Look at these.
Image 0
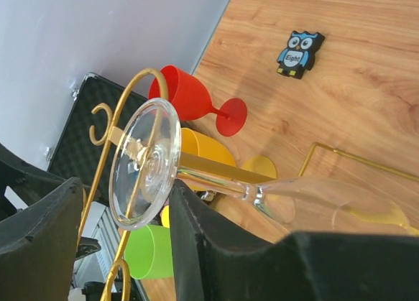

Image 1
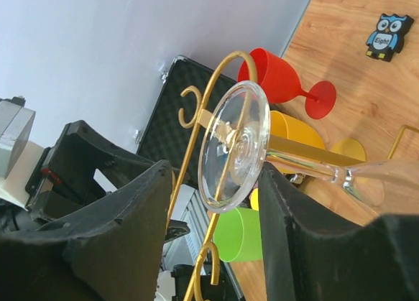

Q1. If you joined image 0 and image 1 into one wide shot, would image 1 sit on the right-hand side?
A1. No.

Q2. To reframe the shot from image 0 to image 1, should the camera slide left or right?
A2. Left.

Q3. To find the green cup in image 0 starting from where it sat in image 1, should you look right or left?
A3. Left.

